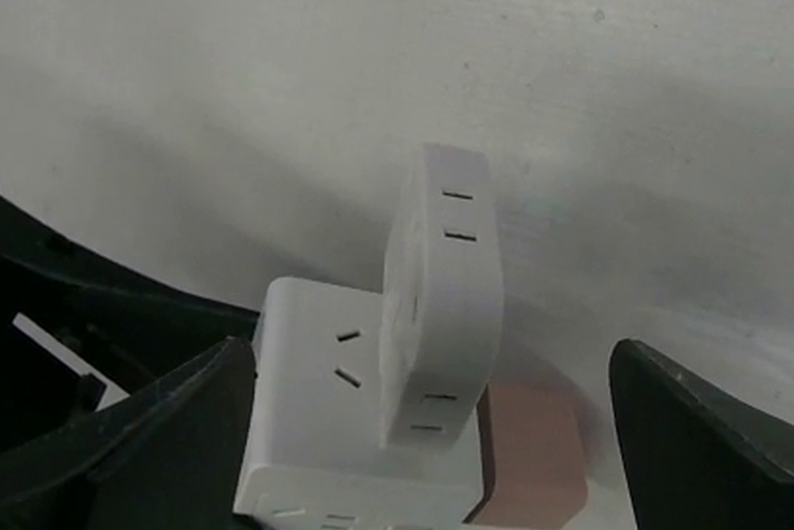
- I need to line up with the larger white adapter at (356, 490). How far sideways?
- Left by 1.8 cm.
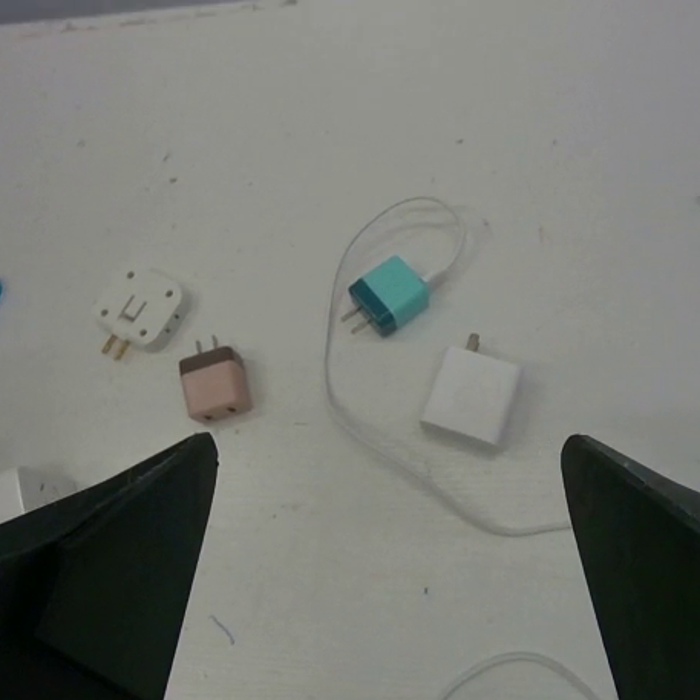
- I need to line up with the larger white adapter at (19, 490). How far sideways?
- Left by 25.6 cm.
